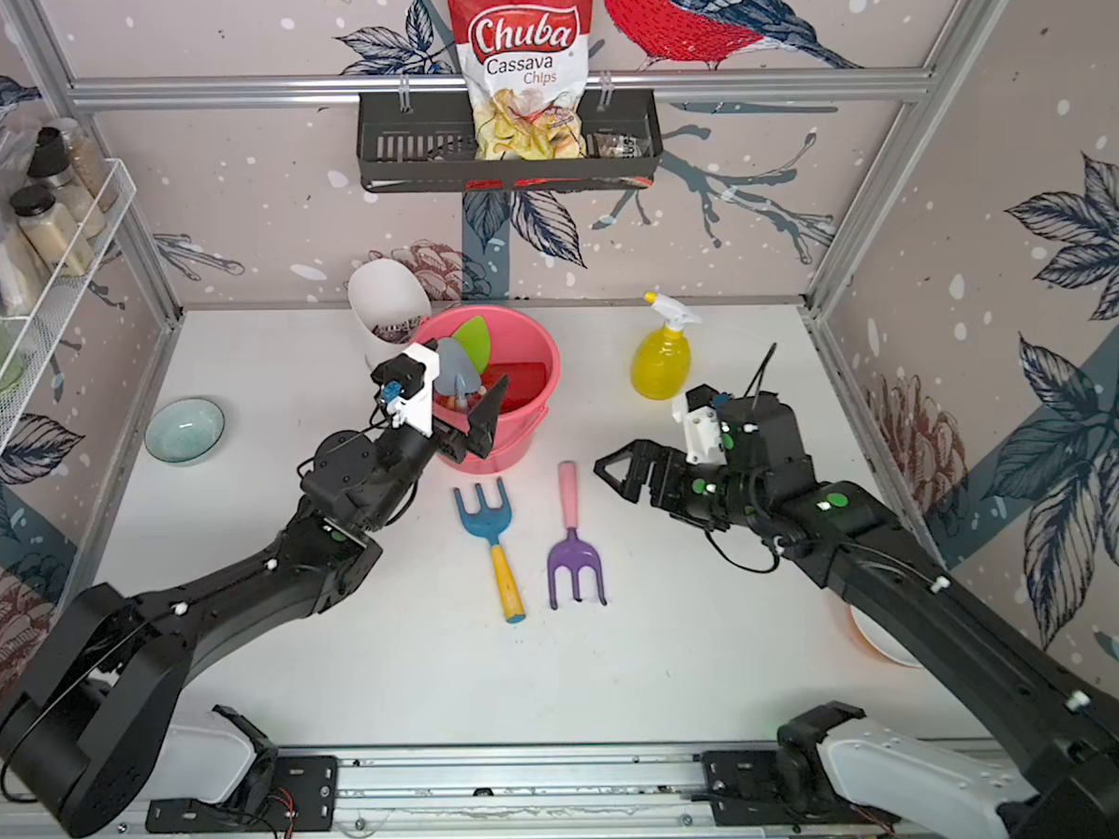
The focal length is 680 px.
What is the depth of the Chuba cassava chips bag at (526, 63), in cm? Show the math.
Endpoints: (461, 63), (590, 63)
Physical size: about 16.1 cm
Size in pixels = 590 - 461 = 129 px
Distance from the camera = focal length * physical size / size in pixels = 680 * 16.1 / 129 = 84.9 cm
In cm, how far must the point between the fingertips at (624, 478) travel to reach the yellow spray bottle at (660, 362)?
35.9
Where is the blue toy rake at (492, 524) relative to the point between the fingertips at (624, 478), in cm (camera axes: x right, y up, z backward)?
-15.1, -8.6, -12.7
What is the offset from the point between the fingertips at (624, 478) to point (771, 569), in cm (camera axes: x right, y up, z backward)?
10.4, -6.1, 15.5
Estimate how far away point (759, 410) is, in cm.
62.4
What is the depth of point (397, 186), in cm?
92.9
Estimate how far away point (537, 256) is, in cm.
122.3
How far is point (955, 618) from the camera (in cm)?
47.6
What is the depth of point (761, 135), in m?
1.061
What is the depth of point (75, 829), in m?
0.412
